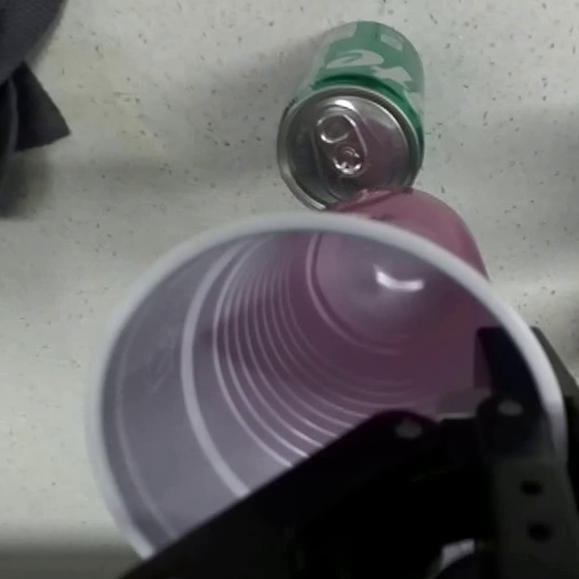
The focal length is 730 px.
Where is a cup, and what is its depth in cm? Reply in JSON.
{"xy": [292, 327], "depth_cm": 21.6}
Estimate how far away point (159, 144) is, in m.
0.393
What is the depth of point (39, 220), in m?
0.422
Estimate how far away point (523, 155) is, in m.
0.386
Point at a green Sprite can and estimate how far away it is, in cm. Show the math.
Position in the image: (350, 130)
Opposite edges: (284, 114), (421, 114)
Apparent span = 421 - 284 = 137 px
True span ~ 5.1 cm
Distance from the camera = focal length * true span / apparent span = 730 * 5.1 / 137 = 27.2 cm
